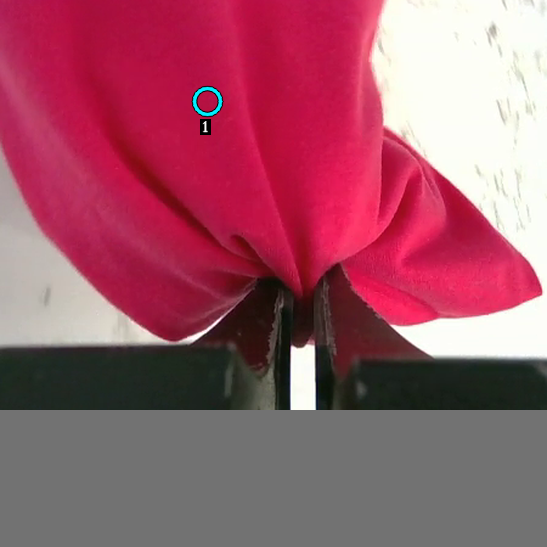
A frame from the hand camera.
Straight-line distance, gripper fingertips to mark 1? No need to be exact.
Close to 2 inches.

